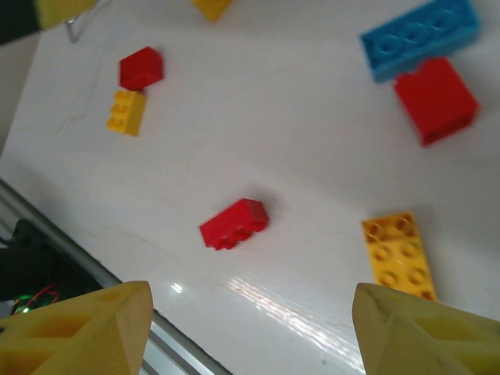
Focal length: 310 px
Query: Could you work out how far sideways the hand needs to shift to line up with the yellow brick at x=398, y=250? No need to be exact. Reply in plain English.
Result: Estimate: 4 inches to the right.
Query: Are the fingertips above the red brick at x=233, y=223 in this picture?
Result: No.
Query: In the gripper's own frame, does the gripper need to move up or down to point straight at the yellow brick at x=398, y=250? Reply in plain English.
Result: Go down.
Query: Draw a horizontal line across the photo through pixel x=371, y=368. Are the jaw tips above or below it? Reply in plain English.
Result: The jaw tips appear above pixel x=371, y=368 in the photo.
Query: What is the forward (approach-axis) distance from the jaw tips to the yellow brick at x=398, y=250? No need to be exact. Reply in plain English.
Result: Looks like 3 inches.
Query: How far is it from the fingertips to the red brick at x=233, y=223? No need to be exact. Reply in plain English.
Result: approx 6 inches
